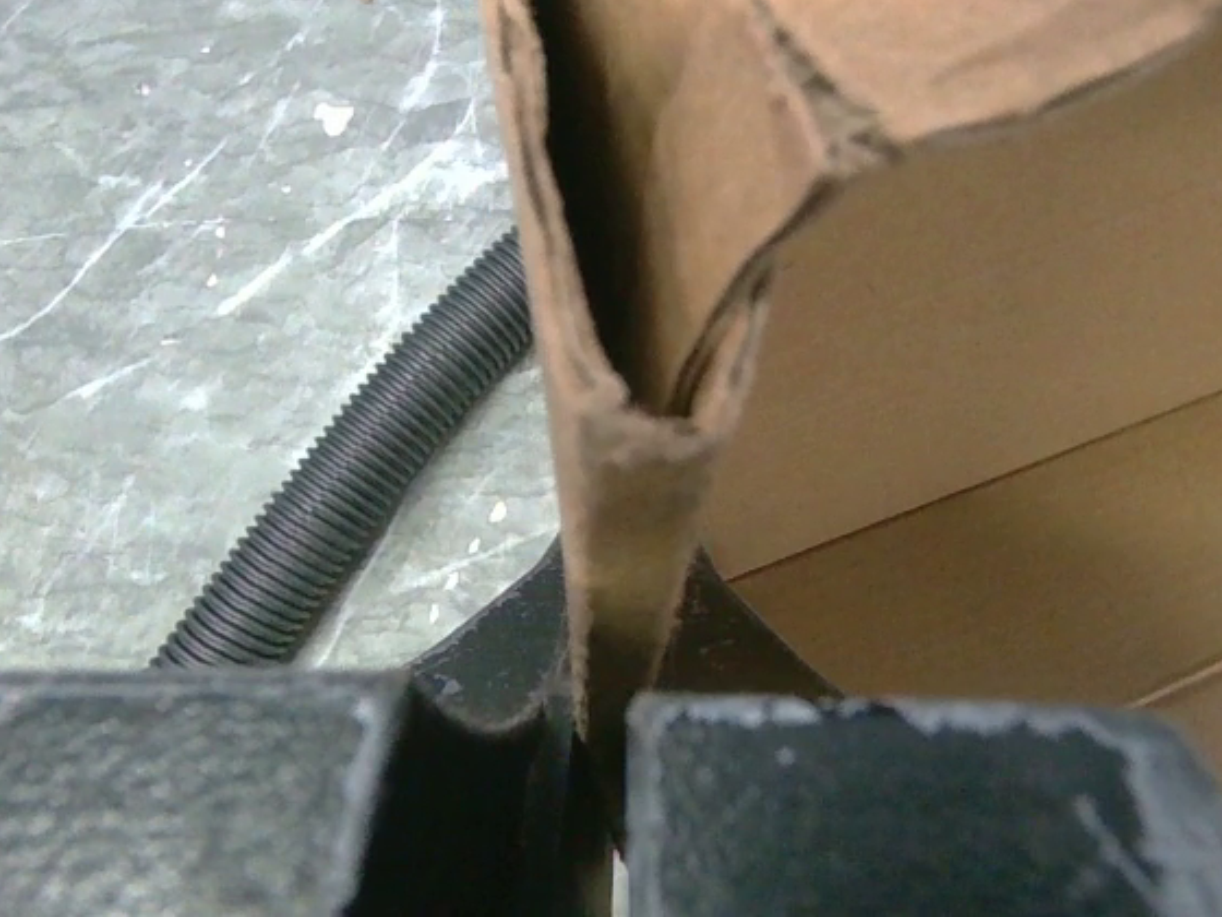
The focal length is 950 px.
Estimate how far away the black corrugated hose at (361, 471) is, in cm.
23.3
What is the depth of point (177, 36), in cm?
29.9
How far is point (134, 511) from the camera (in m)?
0.250
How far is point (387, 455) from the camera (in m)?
0.234
